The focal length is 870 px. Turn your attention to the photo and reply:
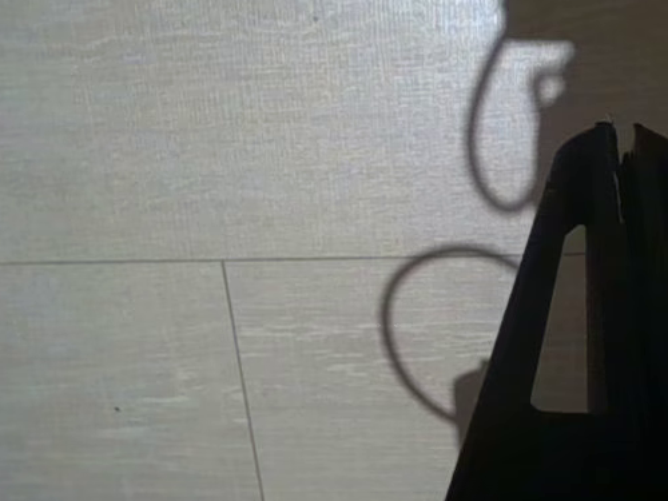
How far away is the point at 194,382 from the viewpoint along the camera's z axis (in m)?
0.566

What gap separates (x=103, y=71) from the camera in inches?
19.60

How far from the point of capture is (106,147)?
20.32 inches

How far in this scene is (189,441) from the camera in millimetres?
585

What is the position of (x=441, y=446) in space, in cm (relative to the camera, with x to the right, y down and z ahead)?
(6.8, 12.0, 54.2)

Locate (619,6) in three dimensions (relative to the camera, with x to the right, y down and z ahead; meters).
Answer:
(0.143, -0.124, 0.413)

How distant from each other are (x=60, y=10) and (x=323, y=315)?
8.48 inches

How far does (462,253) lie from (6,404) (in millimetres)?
307

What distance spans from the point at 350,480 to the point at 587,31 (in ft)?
1.036

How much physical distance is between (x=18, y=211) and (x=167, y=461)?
7.03 inches

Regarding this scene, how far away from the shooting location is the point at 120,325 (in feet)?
1.844

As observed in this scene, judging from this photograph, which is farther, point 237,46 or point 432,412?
point 432,412

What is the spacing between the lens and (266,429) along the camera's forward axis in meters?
0.568

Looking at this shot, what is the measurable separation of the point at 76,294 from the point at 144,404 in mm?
80

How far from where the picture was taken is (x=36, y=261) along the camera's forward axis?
55.7 cm

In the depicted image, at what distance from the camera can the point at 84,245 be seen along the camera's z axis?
545 mm

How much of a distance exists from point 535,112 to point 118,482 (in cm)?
36.2

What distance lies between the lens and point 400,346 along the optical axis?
0.521 meters

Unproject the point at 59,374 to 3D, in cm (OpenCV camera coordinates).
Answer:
(-16.0, 7.4, 58.7)
